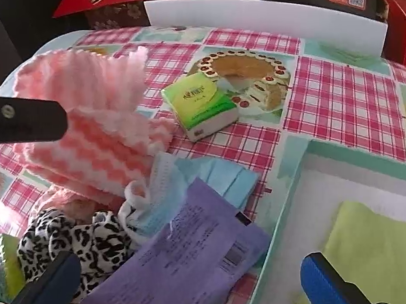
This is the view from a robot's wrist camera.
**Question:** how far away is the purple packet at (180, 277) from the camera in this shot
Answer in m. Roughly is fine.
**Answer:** 0.13 meters or so.

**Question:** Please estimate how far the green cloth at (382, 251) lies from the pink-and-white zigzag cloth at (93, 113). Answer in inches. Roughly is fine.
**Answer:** Best guess: 8 inches.

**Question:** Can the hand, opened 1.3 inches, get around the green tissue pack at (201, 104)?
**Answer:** no

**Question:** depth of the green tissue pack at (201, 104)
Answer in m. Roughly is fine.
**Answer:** About 0.21 meters.

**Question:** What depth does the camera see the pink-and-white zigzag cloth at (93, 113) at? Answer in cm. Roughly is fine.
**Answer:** Estimated at 15 centimeters.

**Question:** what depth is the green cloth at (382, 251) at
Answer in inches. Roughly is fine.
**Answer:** I'd estimate 5 inches.

